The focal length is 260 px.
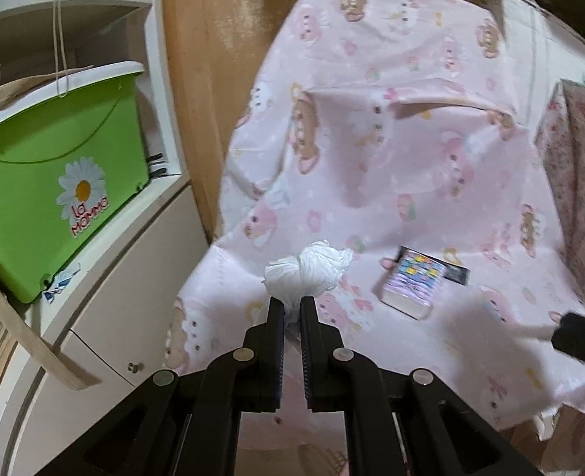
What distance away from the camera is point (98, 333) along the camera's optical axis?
12.12 inches

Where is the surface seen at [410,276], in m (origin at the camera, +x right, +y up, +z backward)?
(0.125, -0.041, -0.253)

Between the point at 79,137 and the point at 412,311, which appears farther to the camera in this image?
the point at 79,137

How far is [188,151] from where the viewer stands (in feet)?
2.26

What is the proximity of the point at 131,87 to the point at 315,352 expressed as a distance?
1.758 ft

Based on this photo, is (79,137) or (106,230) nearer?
(79,137)

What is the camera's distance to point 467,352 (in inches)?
7.81

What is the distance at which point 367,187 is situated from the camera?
0.29m

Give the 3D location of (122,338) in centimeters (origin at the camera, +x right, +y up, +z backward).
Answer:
(-30.0, -17.8, -36.2)

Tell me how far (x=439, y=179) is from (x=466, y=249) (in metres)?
0.13

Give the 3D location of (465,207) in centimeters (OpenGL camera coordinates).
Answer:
(21.7, 3.8, -27.1)

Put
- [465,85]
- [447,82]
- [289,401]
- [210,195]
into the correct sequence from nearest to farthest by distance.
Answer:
[289,401] < [447,82] < [465,85] < [210,195]

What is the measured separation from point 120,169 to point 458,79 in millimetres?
640

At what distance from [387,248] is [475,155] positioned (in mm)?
160

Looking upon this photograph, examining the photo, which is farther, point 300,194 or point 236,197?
point 236,197

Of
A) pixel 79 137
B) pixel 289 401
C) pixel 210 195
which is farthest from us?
pixel 210 195

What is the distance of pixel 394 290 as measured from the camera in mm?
245

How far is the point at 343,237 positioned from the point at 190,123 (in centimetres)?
57.2

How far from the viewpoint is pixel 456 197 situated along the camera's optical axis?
263 mm

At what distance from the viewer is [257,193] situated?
358mm

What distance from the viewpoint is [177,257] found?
54.8cm

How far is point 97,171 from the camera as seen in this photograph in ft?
1.12

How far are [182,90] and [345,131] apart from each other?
55.9 centimetres
